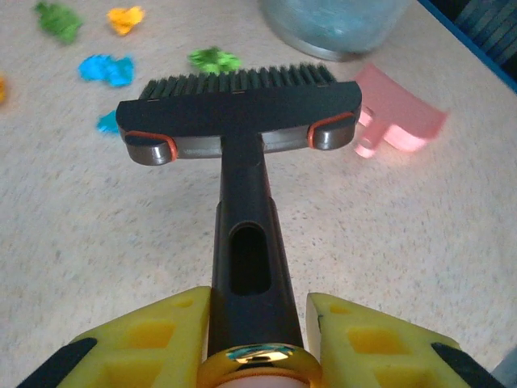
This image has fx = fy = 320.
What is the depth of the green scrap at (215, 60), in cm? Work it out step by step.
True size ≈ 6.8 cm
Edge pixels: (188, 60), (240, 60)
Size in pixels = 240 − 188 = 52 px
Depth = focal length × true size / size in pixels = 320 × 6.8 / 52 = 41.8 cm
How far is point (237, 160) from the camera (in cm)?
13.2
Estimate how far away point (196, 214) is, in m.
0.328
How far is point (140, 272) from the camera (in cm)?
29.2
